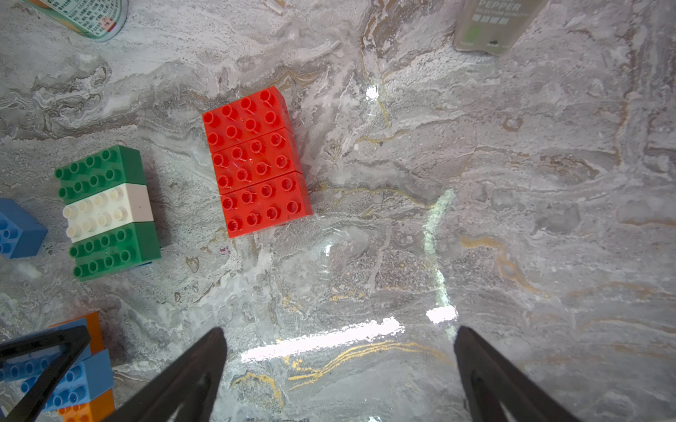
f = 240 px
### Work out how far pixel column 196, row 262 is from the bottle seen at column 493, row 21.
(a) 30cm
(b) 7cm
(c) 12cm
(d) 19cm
(a)

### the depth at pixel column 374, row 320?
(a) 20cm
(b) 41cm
(a)

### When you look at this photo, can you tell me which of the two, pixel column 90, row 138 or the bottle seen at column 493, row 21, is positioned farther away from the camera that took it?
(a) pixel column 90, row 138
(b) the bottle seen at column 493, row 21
(a)

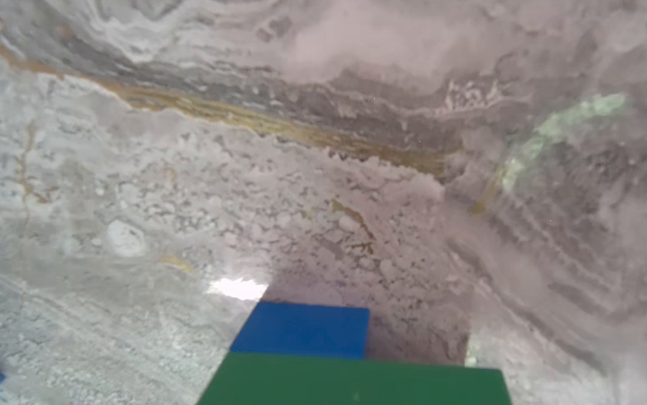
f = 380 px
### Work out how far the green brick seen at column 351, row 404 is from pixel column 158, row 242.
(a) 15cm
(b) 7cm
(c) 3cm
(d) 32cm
(b)

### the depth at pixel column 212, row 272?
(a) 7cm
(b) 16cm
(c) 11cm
(c)

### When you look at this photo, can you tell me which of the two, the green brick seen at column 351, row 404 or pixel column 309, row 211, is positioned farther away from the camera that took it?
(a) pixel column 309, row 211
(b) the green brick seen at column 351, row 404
(a)

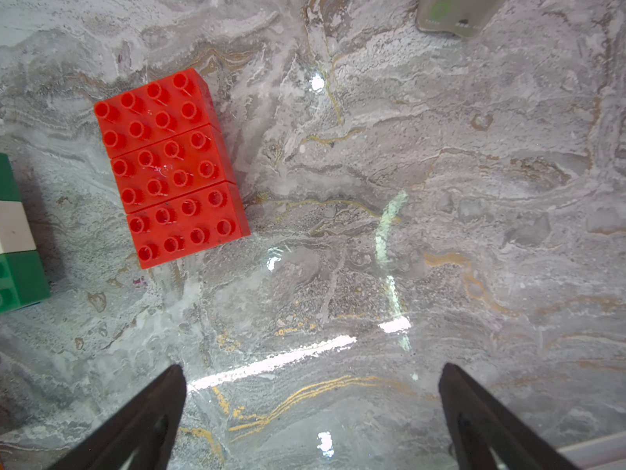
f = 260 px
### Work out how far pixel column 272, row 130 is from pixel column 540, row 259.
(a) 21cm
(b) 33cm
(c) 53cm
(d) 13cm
(a)

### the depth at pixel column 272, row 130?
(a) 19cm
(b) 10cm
(a)

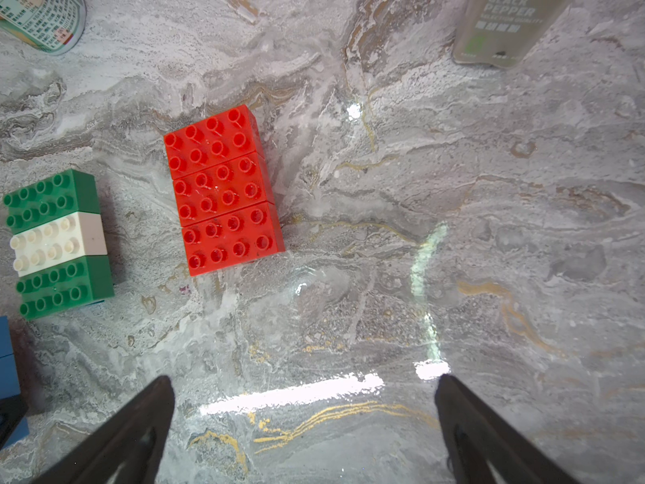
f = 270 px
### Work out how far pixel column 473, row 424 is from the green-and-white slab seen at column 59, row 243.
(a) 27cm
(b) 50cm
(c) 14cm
(a)

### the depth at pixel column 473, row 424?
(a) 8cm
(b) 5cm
(a)

